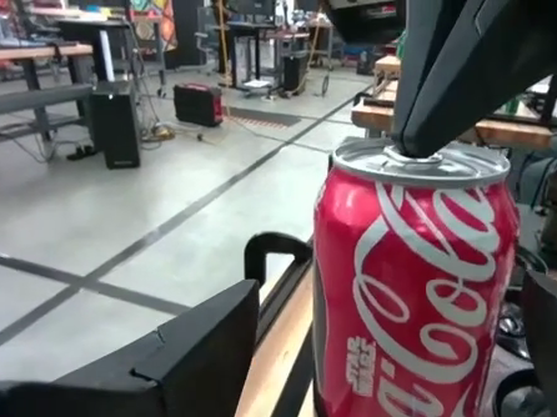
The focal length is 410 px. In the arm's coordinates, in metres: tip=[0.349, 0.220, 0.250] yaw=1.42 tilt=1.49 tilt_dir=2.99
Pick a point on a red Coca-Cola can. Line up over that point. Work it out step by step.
Red Coca-Cola can: at (417, 219)
Spot straight below the gripper: (375, 298)
Error right in the image: about 0.008 m
Error up in the image: about -0.004 m
Image right, in the arm's axes = (cos(yaw), sin(yaw)) = (cos(1.42), sin(1.42)) = (0.150, 0.989)
Image up, in the arm's axes = (-sin(yaw), cos(yaw)) = (-0.989, 0.150)
Move = error right * image right + error up * image up = 0.008 * (0.150, 0.989) + (-0.004) * (-0.989, 0.150) = (0.005, 0.007) m
Target = tip + move = (0.349, 0.220) + (0.005, 0.007) = (0.354, 0.227) m
Distance to move = sqrt(0.005^2 + 0.007^2) = 0.009 m
Lined up already (within 0.02 m)? 0.009 < 0.02, so yes
